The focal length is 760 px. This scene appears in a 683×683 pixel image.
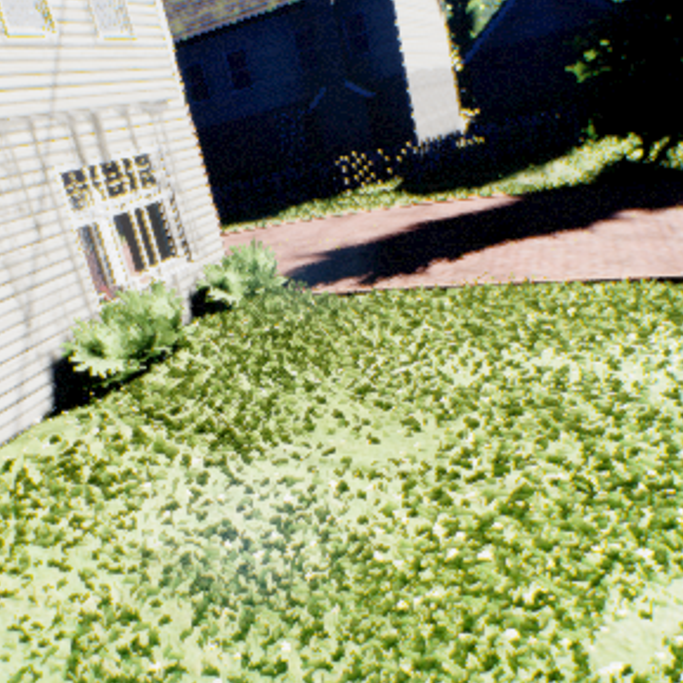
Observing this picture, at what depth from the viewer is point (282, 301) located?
12.1 metres

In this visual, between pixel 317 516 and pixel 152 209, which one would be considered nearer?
pixel 317 516

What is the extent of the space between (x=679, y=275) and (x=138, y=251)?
60.7 ft

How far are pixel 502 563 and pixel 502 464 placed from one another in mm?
1701

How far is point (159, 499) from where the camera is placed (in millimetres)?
6779

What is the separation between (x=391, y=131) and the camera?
30145 millimetres

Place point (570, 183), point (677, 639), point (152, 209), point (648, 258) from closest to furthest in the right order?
point (677, 639)
point (152, 209)
point (648, 258)
point (570, 183)

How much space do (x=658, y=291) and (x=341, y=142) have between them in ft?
67.3

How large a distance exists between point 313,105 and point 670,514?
26320mm

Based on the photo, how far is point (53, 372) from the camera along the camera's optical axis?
9.30 metres

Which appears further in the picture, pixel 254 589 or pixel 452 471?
pixel 452 471

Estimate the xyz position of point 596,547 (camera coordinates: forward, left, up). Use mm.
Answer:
(5698, -1856, -1530)

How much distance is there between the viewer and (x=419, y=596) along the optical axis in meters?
5.46

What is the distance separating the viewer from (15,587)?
5553 millimetres

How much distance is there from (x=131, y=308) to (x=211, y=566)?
5.16 metres

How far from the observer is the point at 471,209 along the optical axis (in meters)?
21.4

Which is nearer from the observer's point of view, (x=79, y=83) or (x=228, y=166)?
(x=79, y=83)

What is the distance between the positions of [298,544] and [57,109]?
7.11 m

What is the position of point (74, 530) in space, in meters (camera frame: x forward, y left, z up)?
(6.07, 2.25, -1.59)

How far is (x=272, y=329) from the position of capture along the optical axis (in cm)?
1041

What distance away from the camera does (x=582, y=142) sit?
2684cm

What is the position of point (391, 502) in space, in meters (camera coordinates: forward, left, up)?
(6.54, -0.40, -1.40)

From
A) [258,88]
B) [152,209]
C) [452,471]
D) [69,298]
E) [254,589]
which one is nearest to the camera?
[254,589]
